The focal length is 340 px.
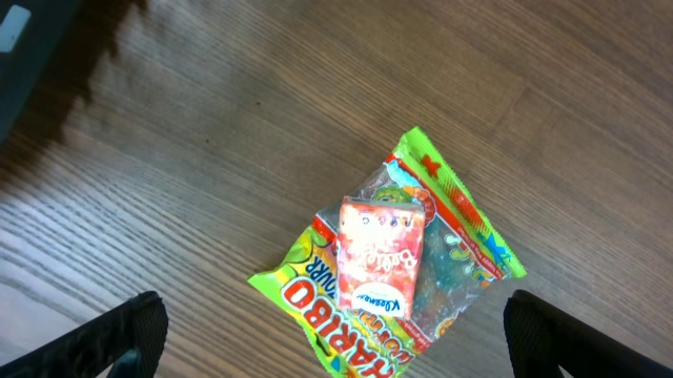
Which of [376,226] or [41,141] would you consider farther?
[41,141]

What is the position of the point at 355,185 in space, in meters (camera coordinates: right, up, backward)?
(0.013, 0.003, -0.258)

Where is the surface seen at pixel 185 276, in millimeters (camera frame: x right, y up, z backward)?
(-117, -67, -260)

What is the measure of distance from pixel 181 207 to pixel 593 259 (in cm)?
33.3

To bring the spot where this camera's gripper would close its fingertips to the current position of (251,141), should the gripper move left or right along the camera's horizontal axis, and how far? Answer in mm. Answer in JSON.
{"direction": "left", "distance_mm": 62}

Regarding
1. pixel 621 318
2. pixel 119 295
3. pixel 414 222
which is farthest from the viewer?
pixel 621 318

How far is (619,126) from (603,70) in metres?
0.046

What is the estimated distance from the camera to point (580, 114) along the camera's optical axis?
0.860 ft

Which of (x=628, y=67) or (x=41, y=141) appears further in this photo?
(x=628, y=67)

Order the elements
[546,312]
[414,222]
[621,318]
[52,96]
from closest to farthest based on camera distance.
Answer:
[546,312], [414,222], [52,96], [621,318]

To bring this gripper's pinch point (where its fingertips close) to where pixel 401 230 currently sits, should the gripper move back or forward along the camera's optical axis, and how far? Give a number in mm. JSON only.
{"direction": "forward", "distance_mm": 111}

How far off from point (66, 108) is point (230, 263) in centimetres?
15.8

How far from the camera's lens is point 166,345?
0.877 ft

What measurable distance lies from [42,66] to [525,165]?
356mm

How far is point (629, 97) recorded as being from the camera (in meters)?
0.263

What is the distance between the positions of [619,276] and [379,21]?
11.35 inches

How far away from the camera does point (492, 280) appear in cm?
24.3

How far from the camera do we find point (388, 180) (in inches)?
9.19

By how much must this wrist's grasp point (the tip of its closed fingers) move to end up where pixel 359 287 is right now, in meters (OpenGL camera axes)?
(0.014, -0.029, -0.123)

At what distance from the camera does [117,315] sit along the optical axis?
0.251 ft

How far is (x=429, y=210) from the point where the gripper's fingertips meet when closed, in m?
0.151

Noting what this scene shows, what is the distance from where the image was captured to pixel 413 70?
9.79 inches

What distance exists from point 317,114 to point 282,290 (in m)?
0.127

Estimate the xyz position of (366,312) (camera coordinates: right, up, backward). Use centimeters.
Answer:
(2.0, -8.7, -24.1)

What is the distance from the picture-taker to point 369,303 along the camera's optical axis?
0.219m

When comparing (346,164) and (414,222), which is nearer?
(414,222)

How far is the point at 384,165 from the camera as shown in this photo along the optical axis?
235mm
